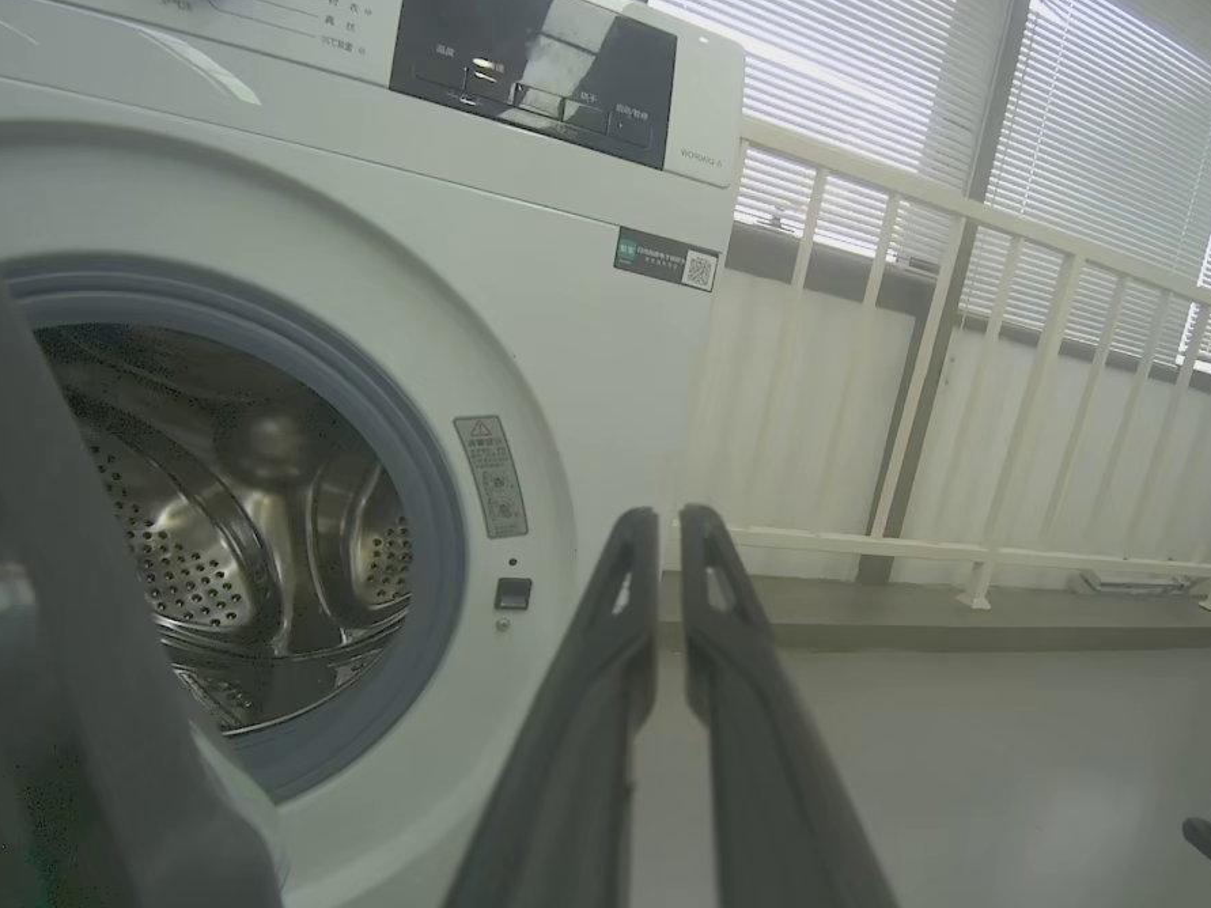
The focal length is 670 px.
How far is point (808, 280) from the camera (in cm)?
155.0
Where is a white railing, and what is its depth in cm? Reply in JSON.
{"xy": [1005, 491], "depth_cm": 184.4}
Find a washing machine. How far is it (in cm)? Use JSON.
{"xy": [335, 155], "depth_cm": 33.7}
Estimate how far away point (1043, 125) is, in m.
1.71
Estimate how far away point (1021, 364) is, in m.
1.81
